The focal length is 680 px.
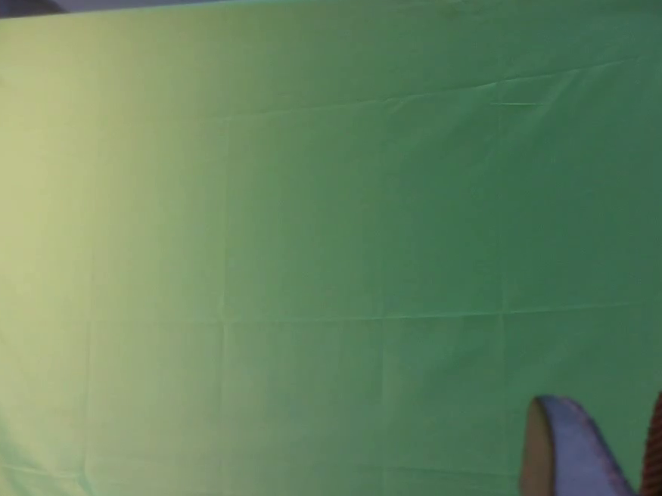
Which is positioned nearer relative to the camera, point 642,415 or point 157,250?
point 642,415

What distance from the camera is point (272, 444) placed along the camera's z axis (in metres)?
0.784

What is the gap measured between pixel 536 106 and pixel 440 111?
104 mm

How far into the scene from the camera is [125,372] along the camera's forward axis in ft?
2.773

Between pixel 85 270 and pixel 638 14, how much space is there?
2.308 ft

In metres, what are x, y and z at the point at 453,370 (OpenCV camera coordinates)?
(0.133, 0.133, 0.736)

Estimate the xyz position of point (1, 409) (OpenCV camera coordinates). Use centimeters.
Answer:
(-41.8, 20.6, 89.2)

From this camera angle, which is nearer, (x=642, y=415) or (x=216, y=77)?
(x=642, y=415)

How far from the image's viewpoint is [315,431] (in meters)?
0.772

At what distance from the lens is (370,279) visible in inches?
30.39

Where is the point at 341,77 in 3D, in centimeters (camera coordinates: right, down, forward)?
(1.3, -19.9, 80.6)

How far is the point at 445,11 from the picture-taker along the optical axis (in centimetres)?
77.6

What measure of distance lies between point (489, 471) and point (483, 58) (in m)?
0.448

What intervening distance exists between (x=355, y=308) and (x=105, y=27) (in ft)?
1.602

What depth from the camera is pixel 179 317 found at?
2.733 feet

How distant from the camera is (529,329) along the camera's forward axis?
716mm

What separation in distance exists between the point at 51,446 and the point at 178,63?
500 millimetres

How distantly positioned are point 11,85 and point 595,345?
0.796 metres

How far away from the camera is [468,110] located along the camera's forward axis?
2.487 ft

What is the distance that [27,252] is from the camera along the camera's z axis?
2.962ft
